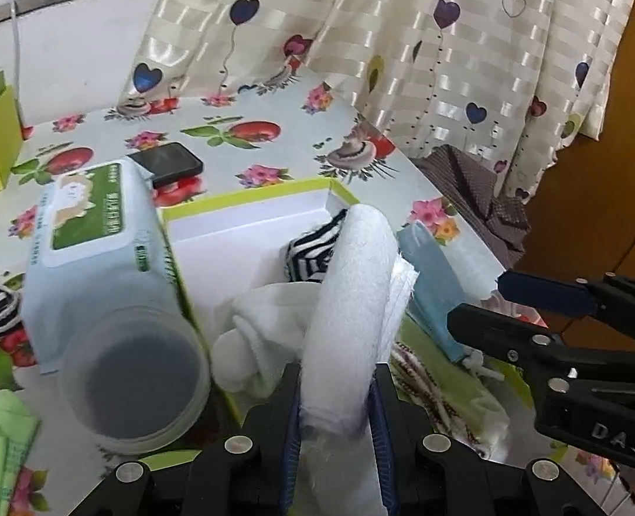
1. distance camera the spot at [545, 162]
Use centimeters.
72.5 centimeters
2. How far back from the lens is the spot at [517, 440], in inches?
7.0 inches
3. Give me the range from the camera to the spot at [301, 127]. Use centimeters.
45.3 centimeters
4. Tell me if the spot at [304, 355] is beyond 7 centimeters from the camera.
yes
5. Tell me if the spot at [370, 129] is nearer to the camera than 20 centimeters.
no
